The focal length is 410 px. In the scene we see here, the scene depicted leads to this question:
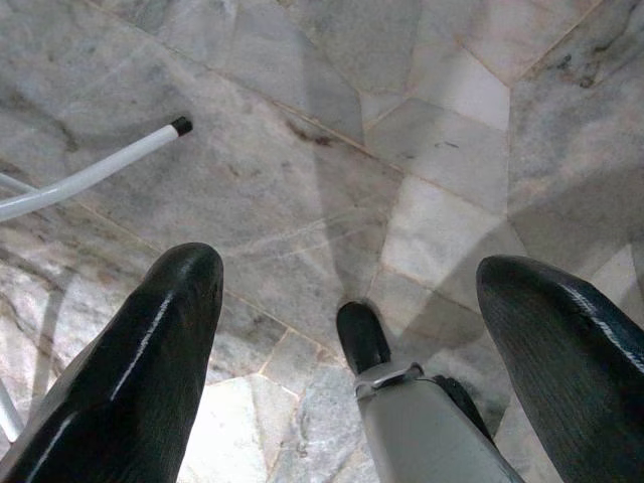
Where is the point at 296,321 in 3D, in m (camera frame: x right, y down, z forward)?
(-0.055, 0.128, 0.677)

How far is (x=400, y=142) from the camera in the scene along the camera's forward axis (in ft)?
2.251

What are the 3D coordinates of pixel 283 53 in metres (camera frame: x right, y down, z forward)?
(-0.080, -0.327, 0.699)

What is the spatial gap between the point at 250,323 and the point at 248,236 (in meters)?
0.144

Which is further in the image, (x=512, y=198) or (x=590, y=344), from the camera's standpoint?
(x=512, y=198)

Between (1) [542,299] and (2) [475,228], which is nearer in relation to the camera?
(1) [542,299]

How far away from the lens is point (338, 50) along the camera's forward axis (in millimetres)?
697

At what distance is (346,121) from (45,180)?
0.531 m

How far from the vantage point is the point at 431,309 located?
2.202 feet

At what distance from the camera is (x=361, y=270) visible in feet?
2.221

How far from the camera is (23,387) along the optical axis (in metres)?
0.695

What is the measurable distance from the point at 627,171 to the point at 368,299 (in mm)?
477

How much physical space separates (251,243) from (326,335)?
0.198m

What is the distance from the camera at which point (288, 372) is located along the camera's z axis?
2.217 feet

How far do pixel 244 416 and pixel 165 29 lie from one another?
2.222ft

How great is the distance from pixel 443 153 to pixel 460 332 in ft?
0.975

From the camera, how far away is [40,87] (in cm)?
71.4

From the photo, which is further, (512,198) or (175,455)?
(512,198)

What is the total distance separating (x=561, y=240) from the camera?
0.674 meters

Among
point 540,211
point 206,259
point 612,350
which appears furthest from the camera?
point 540,211

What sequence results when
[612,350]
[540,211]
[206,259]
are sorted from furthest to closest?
[540,211] > [206,259] > [612,350]

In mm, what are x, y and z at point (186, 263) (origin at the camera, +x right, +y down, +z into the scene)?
(-30, 4, 85)

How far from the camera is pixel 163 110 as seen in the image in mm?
699
